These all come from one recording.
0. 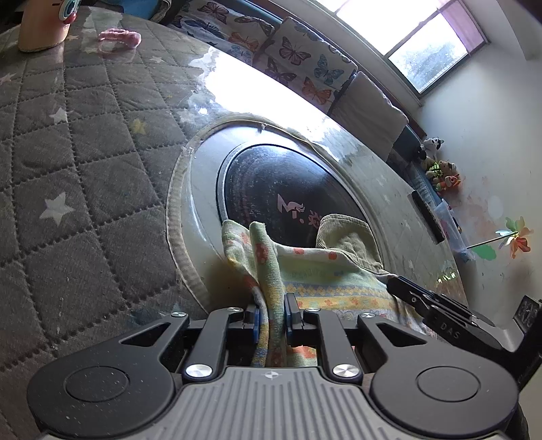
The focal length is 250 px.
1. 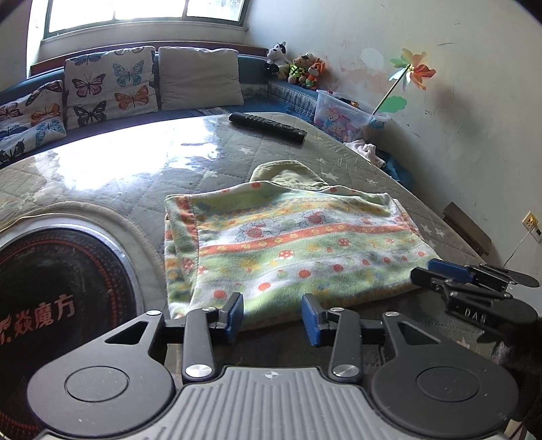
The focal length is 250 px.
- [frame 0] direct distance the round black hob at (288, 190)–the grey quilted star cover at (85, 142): 207 mm
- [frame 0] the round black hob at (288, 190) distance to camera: 271 mm
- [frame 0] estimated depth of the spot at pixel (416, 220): 520 mm
